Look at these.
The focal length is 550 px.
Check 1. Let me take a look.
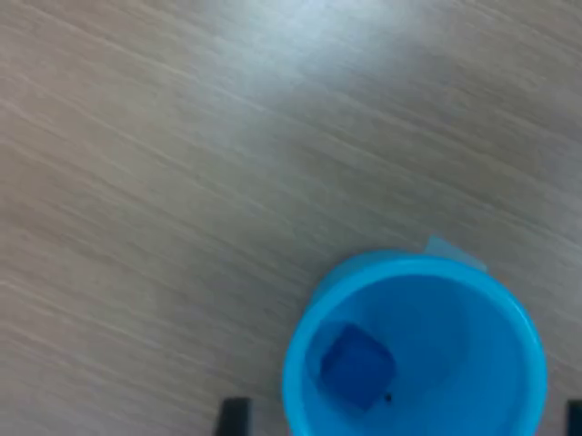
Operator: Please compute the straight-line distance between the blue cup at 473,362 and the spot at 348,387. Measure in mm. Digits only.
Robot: 59
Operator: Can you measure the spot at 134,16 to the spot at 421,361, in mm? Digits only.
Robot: 221
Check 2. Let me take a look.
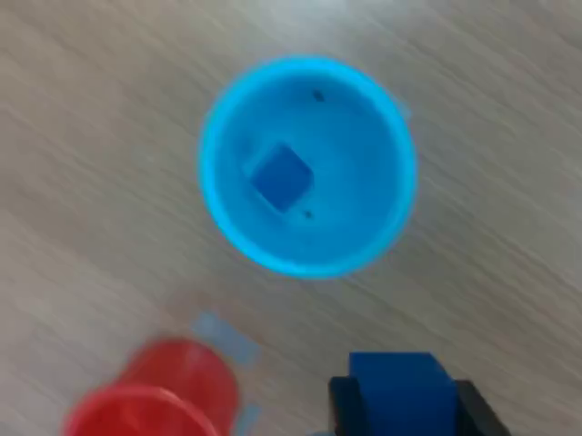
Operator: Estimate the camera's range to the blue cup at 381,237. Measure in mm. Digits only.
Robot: 260
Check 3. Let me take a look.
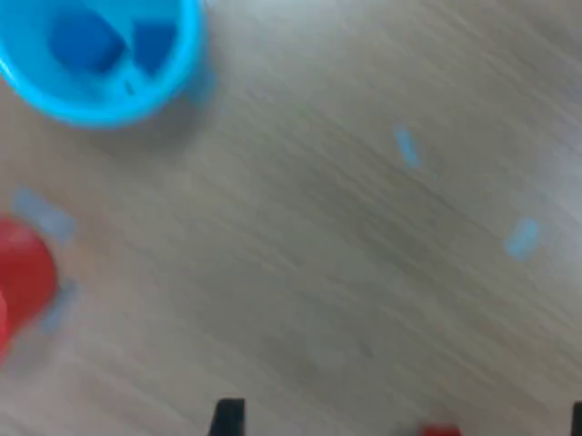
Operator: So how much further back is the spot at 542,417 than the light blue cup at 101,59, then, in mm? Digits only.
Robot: 50
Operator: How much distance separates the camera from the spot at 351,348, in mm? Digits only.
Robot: 364
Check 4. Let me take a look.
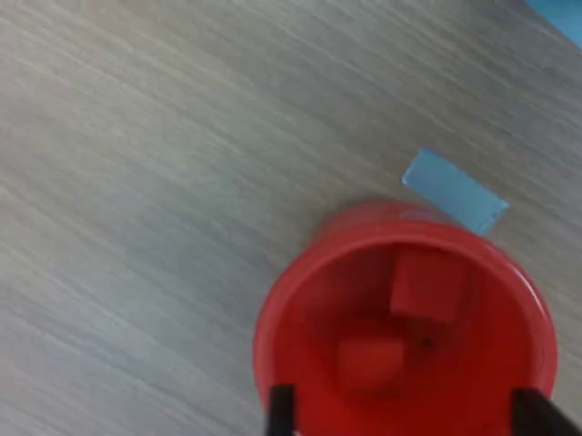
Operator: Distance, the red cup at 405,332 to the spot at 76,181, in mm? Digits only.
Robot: 161
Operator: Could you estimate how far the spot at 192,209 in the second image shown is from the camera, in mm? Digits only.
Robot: 342
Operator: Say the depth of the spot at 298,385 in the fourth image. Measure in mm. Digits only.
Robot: 211
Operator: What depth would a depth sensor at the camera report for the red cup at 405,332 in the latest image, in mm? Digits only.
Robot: 245
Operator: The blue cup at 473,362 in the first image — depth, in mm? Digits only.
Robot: 261
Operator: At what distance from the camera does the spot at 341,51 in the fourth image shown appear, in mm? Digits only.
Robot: 227
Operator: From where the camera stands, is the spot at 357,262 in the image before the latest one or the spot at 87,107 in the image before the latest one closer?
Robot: spot at 87,107 in the image before the latest one
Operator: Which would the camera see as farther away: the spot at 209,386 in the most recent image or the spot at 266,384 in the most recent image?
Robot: spot at 209,386 in the most recent image
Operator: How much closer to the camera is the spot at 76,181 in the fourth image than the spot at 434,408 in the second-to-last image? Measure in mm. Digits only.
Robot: 121
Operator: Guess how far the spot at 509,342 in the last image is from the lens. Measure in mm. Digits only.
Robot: 192
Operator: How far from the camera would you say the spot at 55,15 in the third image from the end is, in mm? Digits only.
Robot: 323
